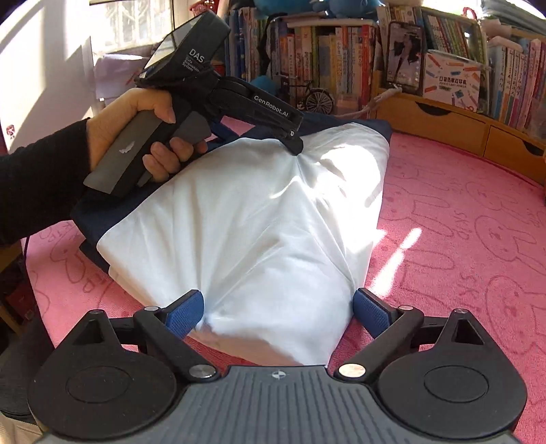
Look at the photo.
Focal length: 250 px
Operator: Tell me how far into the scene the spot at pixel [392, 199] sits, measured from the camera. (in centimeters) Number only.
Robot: 25.4
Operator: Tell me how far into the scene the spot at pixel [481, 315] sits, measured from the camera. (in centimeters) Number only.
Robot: 13.5
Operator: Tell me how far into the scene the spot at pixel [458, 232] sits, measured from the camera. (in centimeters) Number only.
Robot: 20.8
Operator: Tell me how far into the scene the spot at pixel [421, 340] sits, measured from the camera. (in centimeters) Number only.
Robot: 8.1
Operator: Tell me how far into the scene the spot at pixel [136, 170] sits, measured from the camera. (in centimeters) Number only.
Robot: 19.3
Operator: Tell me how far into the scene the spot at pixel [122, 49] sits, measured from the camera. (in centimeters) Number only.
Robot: 55.1
